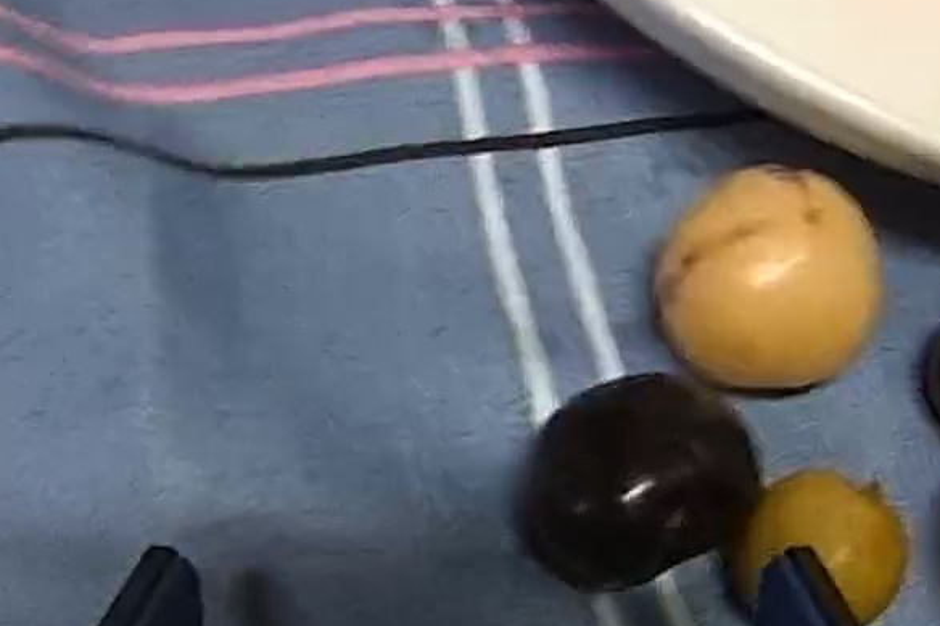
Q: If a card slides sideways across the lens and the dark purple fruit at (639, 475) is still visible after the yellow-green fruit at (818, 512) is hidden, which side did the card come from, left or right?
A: Right.
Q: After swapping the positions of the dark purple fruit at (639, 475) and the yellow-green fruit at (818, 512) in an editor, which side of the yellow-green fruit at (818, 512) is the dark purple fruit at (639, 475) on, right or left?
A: Right.
